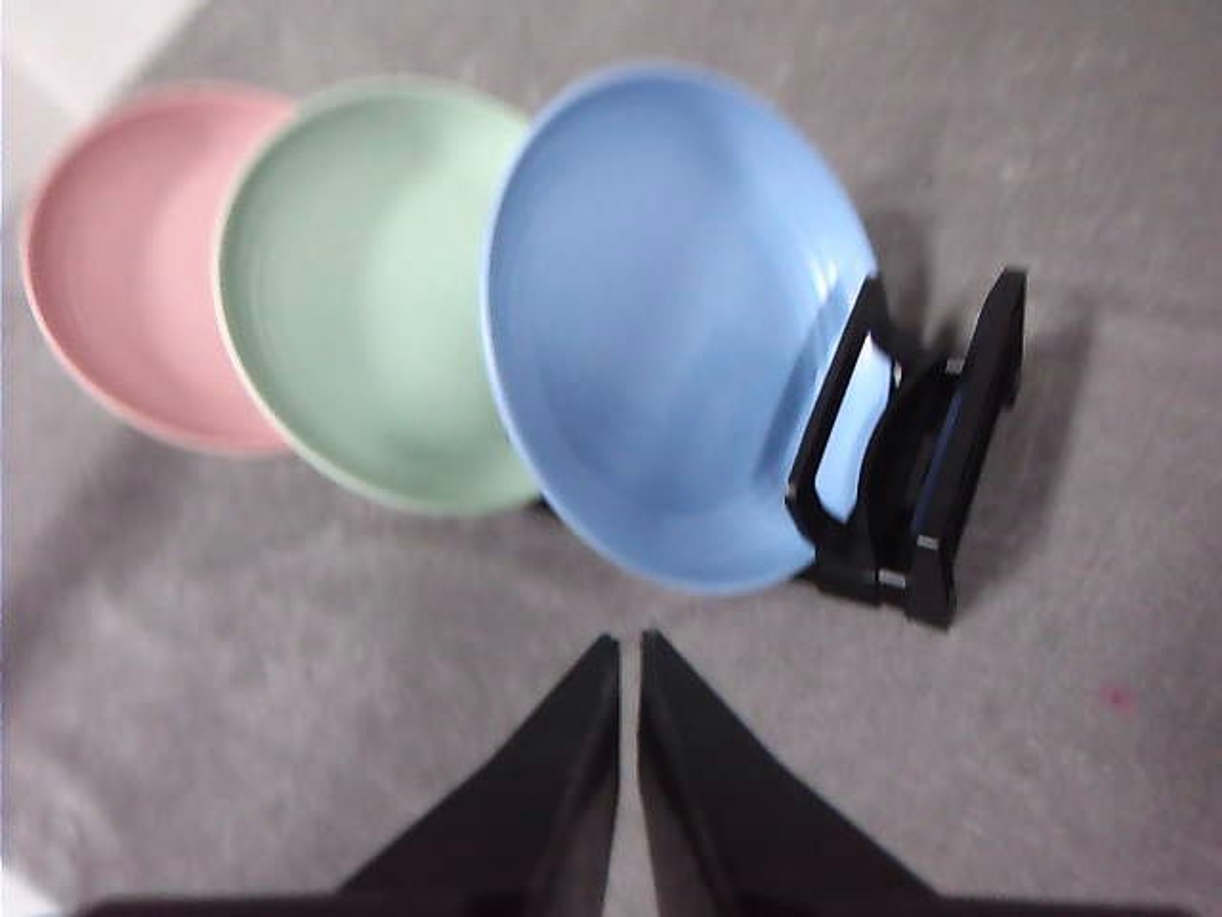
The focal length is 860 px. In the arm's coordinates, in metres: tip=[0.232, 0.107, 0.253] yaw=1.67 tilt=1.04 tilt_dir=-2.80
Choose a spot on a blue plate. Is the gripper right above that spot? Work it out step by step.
Blue plate: pixel (680, 258)
Going straight down, the gripper lands at: (871, 908)
Error right in the image ≈ -0.028 m
Error up in the image ≈ 0.227 m
Image right, in the arm's axes = (cos(yaw), sin(yaw)) = (cos(1.67), sin(1.67)) = (-0.099, 0.995)
Image up, in the arm's axes = (-sin(yaw), cos(yaw)) = (-0.995, -0.099)
Move = error right × image right + error up × image up = -0.028 × (-0.099, 0.995) + 0.227 × (-0.995, -0.099) = (-0.223, -0.050) m
New position = tip + move = (0.232, 0.107) + (-0.223, -0.050) = (0.009, 0.057) m
Distance to move = √((-0.223)² + (-0.050)²) = 0.229 m
Lined up (within 0.02 m)? 0.229 ≥ 0.02, so no
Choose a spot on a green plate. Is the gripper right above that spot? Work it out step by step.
Green plate: pixel (354, 228)
Going straight down, the gripper lands at: (871, 908)
Error right in the image ≈ -0.168 m
Error up in the image ≈ 0.260 m
Image right, in the arm's axes = (cos(yaw), sin(yaw)) = (cos(1.67), sin(1.67)) = (-0.099, 0.995)
Image up, in the arm's axes = (-sin(yaw), cos(yaw)) = (-0.995, -0.099)
Move = error right × image right + error up × image up = -0.168 × (-0.099, 0.995) + 0.260 × (-0.995, -0.099) = (-0.242, -0.193) m
New position = tip + move = (0.232, 0.107) + (-0.242, -0.193) = (-0.010, -0.086) m
Distance to move = √((-0.242)² + (-0.193)²) = 0.310 m
Lined up (within 0.02 m)? 0.310 ≥ 0.02, so no
